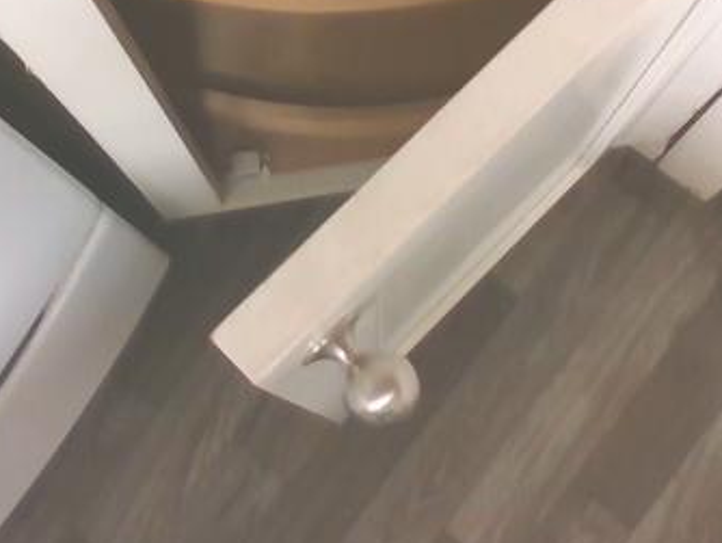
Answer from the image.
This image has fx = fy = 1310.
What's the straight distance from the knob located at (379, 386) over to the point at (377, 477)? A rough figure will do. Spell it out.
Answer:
Seventy-seven centimetres
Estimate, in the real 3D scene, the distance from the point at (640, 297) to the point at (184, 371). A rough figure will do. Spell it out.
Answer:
Forty-one centimetres
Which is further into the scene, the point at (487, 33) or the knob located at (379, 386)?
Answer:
The point at (487, 33)
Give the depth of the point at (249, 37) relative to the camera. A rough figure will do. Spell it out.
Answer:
One hundred three centimetres
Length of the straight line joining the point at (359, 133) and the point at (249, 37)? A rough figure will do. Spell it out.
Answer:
Twelve centimetres
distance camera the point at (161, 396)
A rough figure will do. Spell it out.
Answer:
One hundred sixteen centimetres
